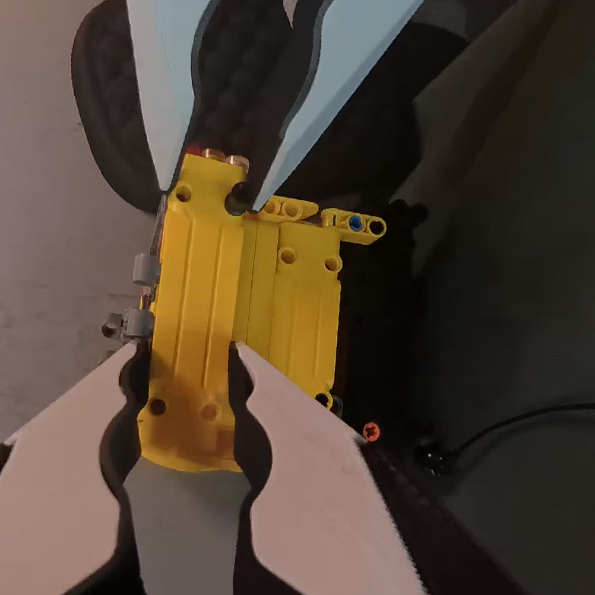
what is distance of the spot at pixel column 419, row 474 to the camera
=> That's 20.6 centimetres.
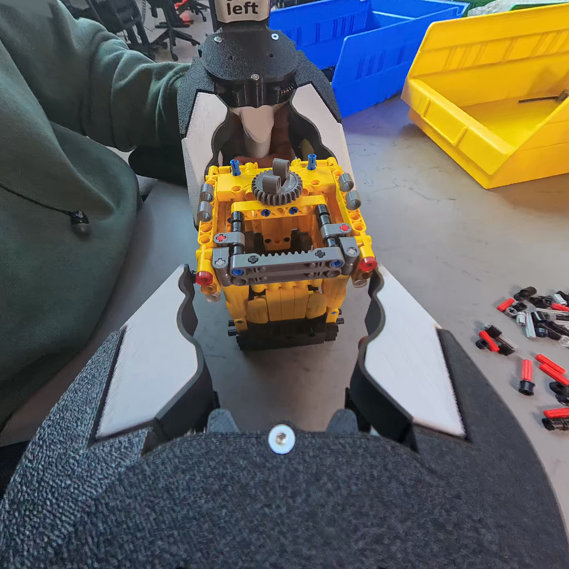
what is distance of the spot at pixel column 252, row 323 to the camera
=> That's 15.9 centimetres.
